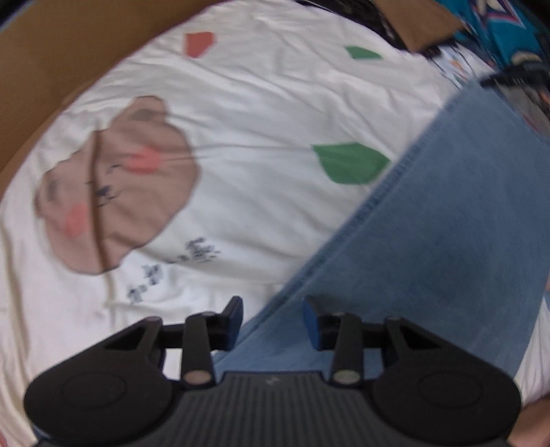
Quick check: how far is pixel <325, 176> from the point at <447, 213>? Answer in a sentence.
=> The estimated distance from the point at <447, 213> to pixel <325, 176> is 11.9 cm.
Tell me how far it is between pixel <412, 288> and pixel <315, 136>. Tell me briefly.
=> Straight-line distance, pixel <412, 288> to pixel <315, 136>: 16.0 cm.
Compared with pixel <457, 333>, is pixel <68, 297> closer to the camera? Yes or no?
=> no
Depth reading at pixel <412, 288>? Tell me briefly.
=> Pixel <412, 288> lies at roughly 17.3 cm from the camera.
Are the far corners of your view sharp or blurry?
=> Somewhat blurry.
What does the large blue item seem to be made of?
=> It seems to be made of a woven fabric, possibly denim or cotton.
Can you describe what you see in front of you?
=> A piece of blue fabric, possibly a garment, lies across a pale cloth printed with a brown animal-like face, green leaf shapes and other small designs. A brown surface shows at the upper left, and more colorful items are partly visible at the upper right. Two dark gripper fingers reach in from the bottom edge.
